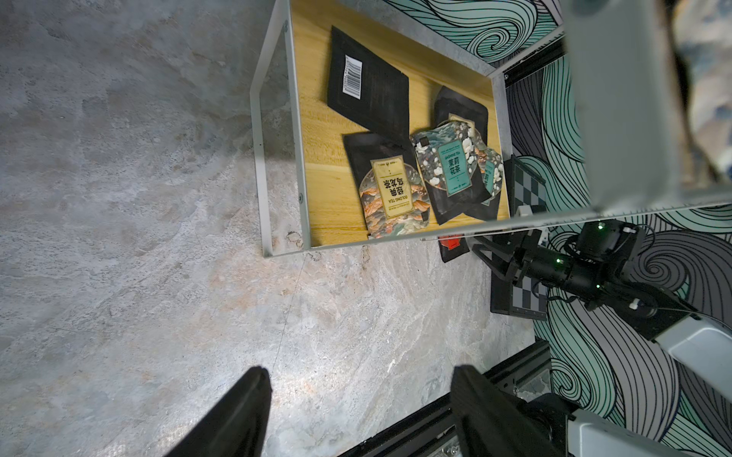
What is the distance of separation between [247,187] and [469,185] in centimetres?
26.4

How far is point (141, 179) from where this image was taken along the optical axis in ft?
0.859

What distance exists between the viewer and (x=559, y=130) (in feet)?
2.330

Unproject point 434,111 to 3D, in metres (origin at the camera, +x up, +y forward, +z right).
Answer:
(0.117, 0.279, 0.073)

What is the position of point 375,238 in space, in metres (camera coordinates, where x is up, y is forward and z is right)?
(-0.008, 0.217, 0.008)

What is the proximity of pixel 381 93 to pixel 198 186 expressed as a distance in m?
0.223

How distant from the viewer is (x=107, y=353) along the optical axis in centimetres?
23.4

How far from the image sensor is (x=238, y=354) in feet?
0.964

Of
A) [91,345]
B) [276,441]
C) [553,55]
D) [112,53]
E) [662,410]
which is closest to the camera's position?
[91,345]

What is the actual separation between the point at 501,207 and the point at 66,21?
0.494 m

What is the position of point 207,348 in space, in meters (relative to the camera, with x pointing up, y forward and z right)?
(-0.125, 0.278, -0.175)

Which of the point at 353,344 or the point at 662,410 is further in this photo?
the point at 662,410

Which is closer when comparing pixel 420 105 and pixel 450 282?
pixel 420 105

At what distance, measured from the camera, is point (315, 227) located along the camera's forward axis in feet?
0.624

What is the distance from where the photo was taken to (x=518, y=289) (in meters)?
0.586

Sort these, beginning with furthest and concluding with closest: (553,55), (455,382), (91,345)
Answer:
(553,55), (91,345), (455,382)

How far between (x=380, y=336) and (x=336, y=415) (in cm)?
11.8

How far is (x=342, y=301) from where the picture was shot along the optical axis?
1.230 feet

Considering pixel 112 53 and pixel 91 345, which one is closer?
pixel 91 345

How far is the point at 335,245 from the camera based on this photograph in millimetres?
185

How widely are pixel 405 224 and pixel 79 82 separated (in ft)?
1.103

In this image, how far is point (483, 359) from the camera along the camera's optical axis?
0.549m

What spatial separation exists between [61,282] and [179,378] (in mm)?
133
